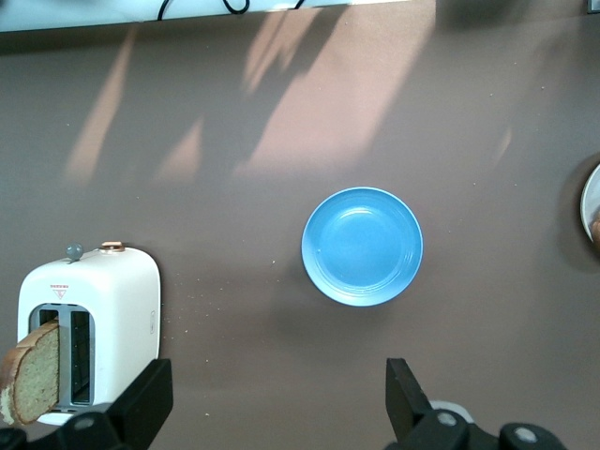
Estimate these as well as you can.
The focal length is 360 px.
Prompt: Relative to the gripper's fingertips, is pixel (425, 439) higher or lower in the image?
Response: lower

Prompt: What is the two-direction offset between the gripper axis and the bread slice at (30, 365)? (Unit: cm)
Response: 31.8 cm left and 12.5 cm down

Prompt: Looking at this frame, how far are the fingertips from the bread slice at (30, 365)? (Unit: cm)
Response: 42.8 cm

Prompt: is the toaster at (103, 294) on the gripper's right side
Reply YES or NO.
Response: NO

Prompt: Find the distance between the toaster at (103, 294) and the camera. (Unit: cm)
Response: 47.3 cm

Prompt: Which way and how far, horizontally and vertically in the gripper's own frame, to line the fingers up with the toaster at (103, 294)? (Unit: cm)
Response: 25.2 cm left and 5.1 cm down

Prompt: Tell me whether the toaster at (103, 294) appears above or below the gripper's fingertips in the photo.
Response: above

